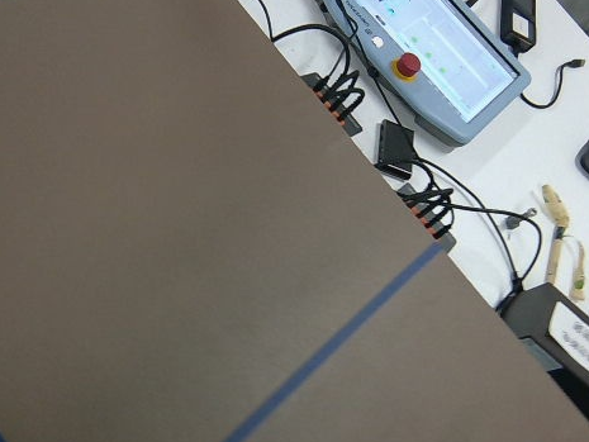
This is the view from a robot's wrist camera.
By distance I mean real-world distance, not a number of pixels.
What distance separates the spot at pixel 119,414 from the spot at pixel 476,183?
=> Approximately 559 mm
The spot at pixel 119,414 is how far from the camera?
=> Approximately 390 mm
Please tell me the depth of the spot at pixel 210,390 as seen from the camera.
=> Approximately 423 mm
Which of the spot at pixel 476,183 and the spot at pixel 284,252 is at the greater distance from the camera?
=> The spot at pixel 476,183
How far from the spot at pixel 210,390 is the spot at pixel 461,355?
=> Approximately 239 mm
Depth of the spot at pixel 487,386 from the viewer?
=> Approximately 533 mm
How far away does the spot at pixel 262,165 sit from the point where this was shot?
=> Approximately 523 mm
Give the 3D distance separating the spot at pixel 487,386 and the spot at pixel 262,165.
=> Approximately 283 mm
